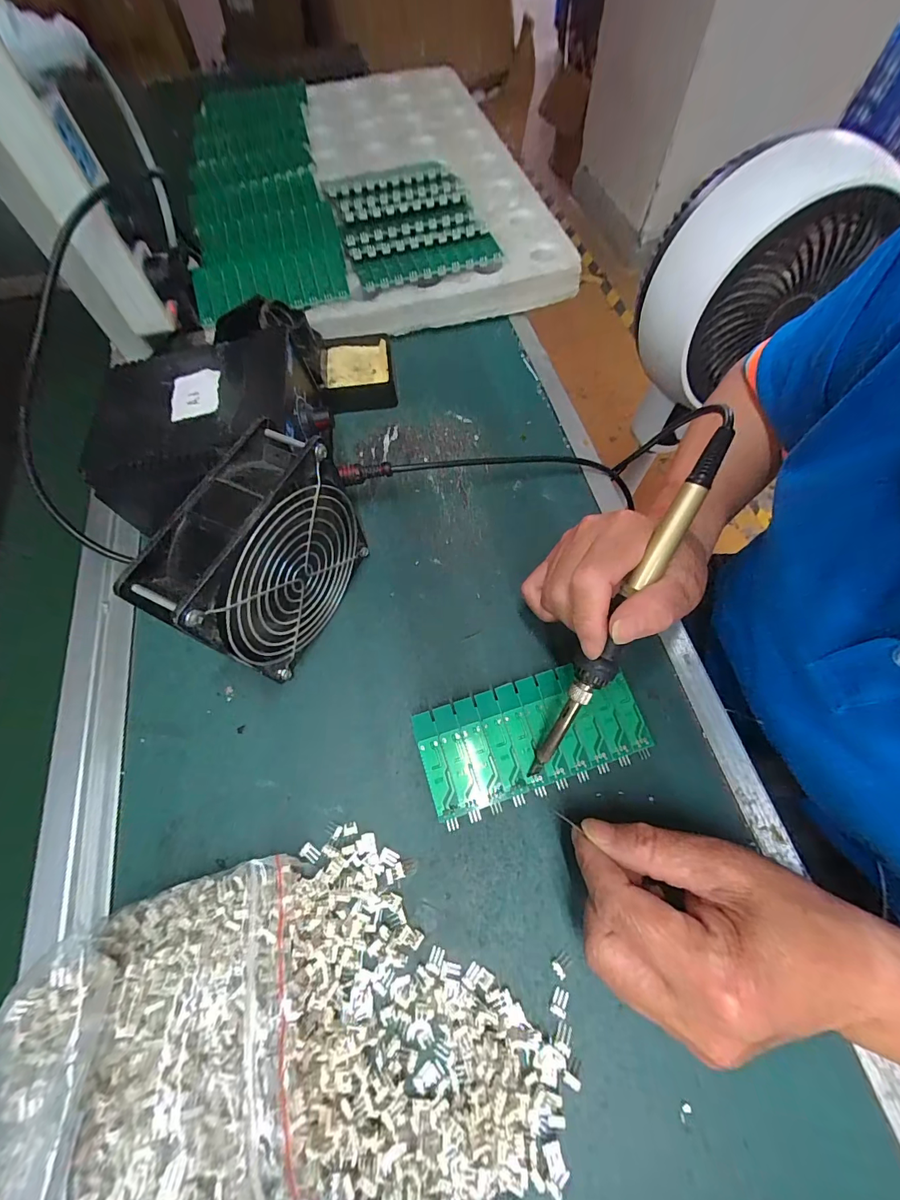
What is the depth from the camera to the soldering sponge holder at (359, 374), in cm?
39.1
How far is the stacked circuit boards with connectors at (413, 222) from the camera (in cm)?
42.2
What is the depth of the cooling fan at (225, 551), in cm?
25.7
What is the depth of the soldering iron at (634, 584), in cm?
22.9
